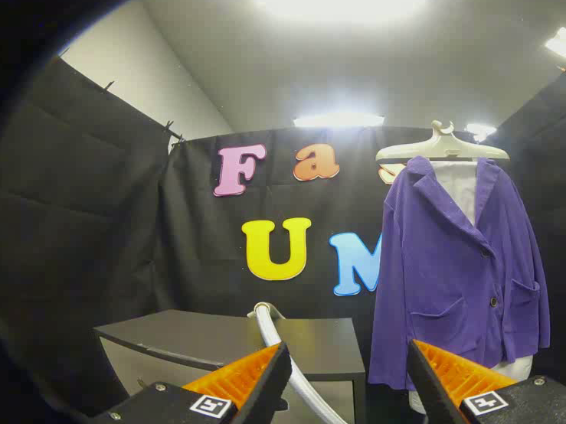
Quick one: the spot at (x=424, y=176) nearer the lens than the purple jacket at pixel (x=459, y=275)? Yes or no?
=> no
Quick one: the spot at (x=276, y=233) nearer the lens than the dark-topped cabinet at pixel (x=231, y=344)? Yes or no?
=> no
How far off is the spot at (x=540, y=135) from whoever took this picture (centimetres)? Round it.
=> 61 centimetres
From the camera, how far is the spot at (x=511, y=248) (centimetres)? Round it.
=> 36 centimetres
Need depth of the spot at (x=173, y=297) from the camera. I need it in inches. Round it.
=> 40 inches
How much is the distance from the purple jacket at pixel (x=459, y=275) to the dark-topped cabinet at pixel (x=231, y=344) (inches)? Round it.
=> 19 inches
